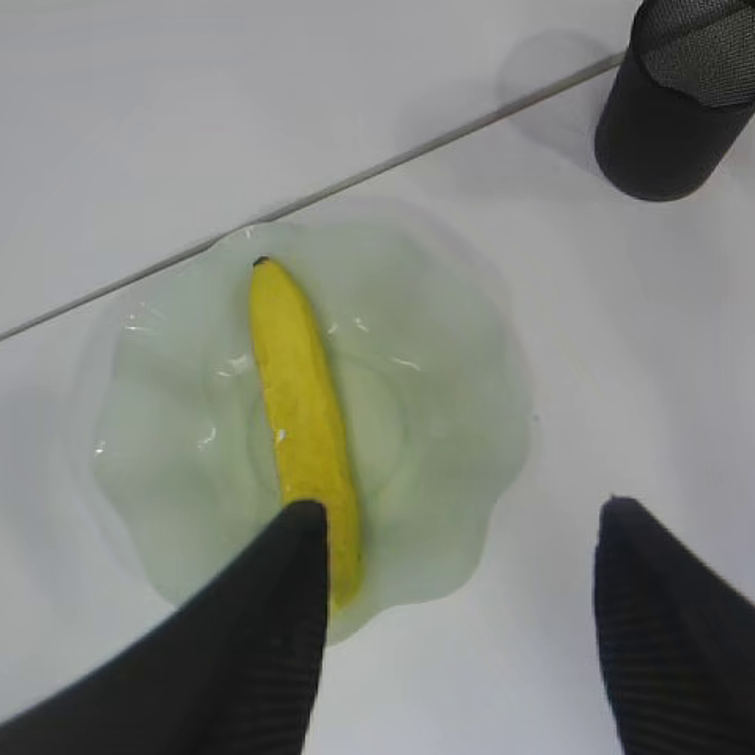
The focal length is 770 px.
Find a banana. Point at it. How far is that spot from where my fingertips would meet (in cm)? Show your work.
Where the fingertips would meet: pixel (461, 555), depth ≈ 12.0 cm
Banana: pixel (301, 401), depth ≈ 40.9 cm
Forward = object depth − fingertip depth = 40.9 − 12.0 = 28.9 cm
Right of the fingertips ≈ -7.9 cm
Down from the fingertips ≈ -0.5 cm
Straight-line distance = √(forward² + right² + down²) = √(28.9² + (-7.9)² + (-0.5)²) = 30.0 cm
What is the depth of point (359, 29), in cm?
52.5
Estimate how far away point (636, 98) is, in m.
0.420
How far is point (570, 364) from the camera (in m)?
0.465
